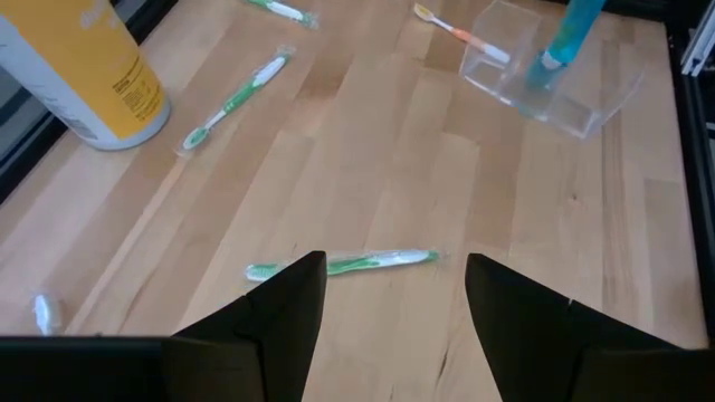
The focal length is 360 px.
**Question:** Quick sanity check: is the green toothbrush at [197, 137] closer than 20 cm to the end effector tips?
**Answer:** Nope

